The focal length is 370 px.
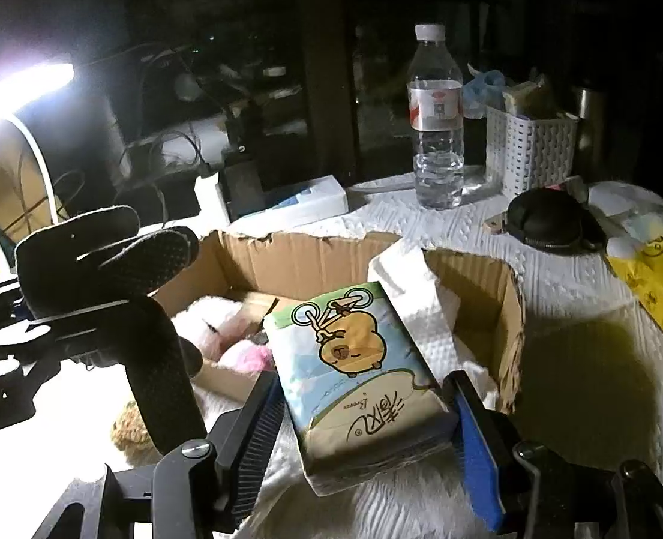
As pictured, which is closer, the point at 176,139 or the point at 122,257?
the point at 122,257

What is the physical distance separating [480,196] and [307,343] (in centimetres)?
40.4

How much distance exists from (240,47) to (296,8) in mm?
93

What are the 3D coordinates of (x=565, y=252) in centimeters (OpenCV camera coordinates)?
(24.5, -2.0, 33.3)

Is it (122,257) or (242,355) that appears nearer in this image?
(122,257)

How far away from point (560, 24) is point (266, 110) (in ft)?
1.597

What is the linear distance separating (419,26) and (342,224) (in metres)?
0.246

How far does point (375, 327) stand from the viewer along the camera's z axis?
11.7cm

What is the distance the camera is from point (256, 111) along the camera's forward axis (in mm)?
487

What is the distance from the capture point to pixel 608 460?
165mm

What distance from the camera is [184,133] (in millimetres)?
471

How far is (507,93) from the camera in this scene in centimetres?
36.1

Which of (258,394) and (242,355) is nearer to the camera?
(258,394)

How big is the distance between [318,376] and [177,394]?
86 mm

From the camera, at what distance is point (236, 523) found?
0.065m

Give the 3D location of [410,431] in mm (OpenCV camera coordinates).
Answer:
(21, 44, 91)

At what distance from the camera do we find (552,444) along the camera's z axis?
7.37 inches

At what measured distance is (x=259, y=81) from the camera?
464 millimetres

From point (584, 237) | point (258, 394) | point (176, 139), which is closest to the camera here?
point (258, 394)

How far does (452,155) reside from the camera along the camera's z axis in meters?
0.393

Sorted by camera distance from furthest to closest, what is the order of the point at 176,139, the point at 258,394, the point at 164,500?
the point at 176,139 → the point at 258,394 → the point at 164,500

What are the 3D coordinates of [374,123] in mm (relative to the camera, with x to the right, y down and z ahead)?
(60, -214, 510)
